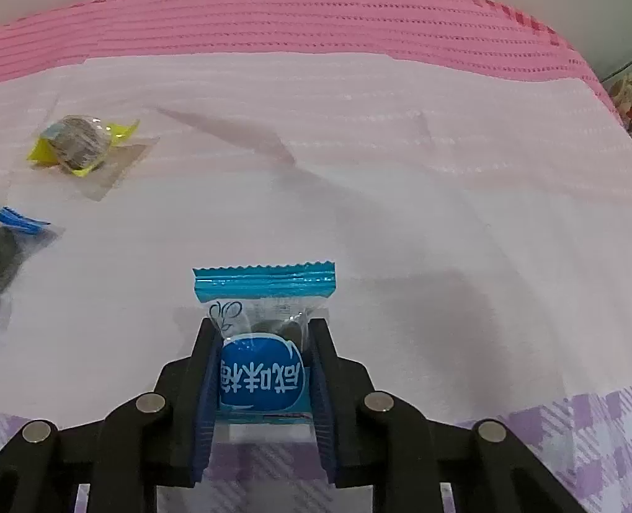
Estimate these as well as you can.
| pixel <524, 46> distance from viewpoint (inches) | 11.6 |
| pixel <286, 363> z-depth (inches) | 3.9 |
| nearest to cam (pixel <448, 307>|pixel <268, 28>) | pixel <448, 307> |
| range to pixel <69, 254> (inches) | 5.4 |
| pixel <587, 184> vs pixel <301, 186> farther | pixel <587, 184> |
| estimated 3D distance, pixel <301, 186> to pixel <587, 184> (inches) | 7.3 |
